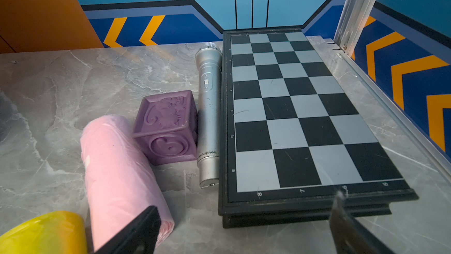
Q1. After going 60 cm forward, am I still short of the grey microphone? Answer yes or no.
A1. no

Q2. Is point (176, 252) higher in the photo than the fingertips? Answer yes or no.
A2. no

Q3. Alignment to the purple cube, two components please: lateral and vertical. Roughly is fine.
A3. left: 8 cm; up: 0 cm

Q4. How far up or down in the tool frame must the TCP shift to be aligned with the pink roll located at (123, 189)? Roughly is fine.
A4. down: 2 cm

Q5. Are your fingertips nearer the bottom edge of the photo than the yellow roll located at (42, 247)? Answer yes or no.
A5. no

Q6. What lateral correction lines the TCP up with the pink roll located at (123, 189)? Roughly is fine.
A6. left: 10 cm

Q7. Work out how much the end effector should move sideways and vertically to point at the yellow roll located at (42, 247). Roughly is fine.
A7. left: 14 cm; down: 4 cm

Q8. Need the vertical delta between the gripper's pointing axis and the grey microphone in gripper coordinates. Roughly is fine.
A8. up: 4 cm

